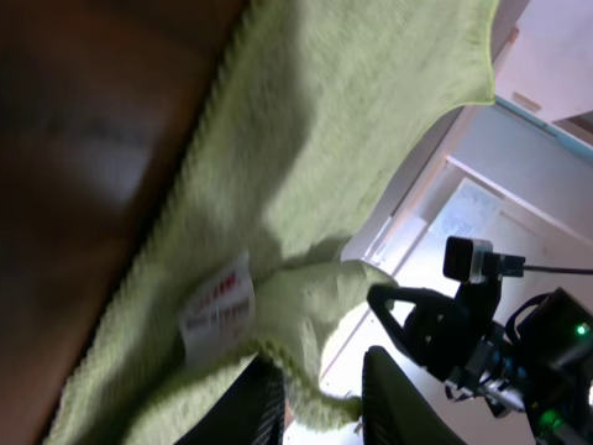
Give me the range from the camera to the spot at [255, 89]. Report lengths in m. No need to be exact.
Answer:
0.07 metres
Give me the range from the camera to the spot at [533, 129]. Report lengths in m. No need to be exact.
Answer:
2.83 metres
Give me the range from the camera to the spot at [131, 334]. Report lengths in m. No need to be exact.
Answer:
0.09 metres
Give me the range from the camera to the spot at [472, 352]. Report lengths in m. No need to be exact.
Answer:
0.32 metres
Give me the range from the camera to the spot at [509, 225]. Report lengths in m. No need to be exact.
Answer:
3.06 metres
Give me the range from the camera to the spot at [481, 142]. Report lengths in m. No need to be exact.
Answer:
3.00 metres
